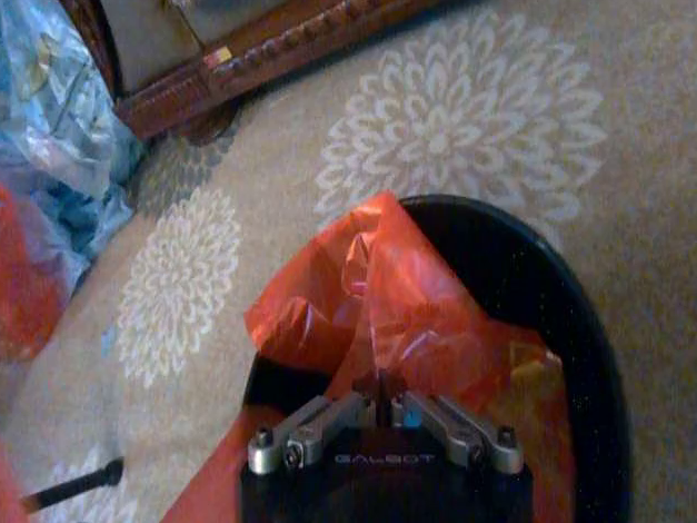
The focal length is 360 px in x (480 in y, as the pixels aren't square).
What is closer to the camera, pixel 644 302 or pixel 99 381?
pixel 644 302

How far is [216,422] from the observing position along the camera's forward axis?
57.9cm

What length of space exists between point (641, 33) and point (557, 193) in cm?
21.8

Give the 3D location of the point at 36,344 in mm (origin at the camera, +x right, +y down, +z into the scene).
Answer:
(-738, 147, 858)

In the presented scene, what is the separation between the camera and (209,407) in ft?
1.954

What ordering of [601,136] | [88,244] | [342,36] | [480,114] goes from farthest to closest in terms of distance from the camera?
[88,244] > [342,36] > [480,114] > [601,136]

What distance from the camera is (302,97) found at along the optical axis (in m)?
0.783

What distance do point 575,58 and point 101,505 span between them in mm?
933

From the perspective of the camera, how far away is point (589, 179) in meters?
0.462

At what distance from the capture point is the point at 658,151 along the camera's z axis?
43.7 cm

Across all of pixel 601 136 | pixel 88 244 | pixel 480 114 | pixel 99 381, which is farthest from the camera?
pixel 88 244

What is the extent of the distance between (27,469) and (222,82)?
2.310 feet

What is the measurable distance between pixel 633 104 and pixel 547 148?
4.29 inches

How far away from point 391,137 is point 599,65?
313 mm

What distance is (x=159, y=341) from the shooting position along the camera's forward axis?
0.706m

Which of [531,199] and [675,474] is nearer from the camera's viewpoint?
[675,474]

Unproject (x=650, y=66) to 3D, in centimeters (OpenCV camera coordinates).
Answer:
(40.5, -19.6, 47.9)

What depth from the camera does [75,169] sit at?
827 mm

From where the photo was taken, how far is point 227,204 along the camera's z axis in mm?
766

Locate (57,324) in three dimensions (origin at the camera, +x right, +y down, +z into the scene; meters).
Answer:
(-0.704, 0.114, 0.877)

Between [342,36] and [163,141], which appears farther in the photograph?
[163,141]

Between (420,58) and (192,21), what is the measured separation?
1.369ft

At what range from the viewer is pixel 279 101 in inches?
32.07
